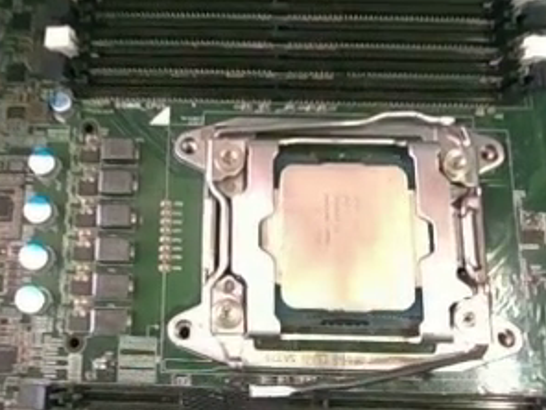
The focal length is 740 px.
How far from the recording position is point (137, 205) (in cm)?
22.4

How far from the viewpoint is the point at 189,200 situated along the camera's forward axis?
0.225 metres

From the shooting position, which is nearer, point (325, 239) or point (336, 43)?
point (325, 239)

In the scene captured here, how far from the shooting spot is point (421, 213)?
0.224 meters

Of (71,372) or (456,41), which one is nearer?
(71,372)

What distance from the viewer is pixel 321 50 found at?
236 millimetres

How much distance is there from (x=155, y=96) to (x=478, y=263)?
109mm

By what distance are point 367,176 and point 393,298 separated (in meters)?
0.036

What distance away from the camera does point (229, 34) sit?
234 mm

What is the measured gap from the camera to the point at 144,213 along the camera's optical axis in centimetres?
22.3

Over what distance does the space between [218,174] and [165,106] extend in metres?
0.030

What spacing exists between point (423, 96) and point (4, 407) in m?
0.158

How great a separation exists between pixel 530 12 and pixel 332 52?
0.061 metres

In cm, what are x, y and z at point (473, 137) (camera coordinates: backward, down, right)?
(-23.7, -2.2, 6.2)

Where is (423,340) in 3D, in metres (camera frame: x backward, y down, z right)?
(-0.219, 0.038, 0.042)

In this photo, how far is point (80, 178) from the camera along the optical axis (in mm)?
223

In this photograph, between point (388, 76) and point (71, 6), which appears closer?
point (71, 6)

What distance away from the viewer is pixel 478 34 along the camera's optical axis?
0.242 m

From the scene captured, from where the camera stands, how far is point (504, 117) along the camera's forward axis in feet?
0.793

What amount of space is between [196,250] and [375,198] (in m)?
0.055

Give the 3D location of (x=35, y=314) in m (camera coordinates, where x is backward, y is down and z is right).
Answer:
(-0.213, 0.032, -0.070)
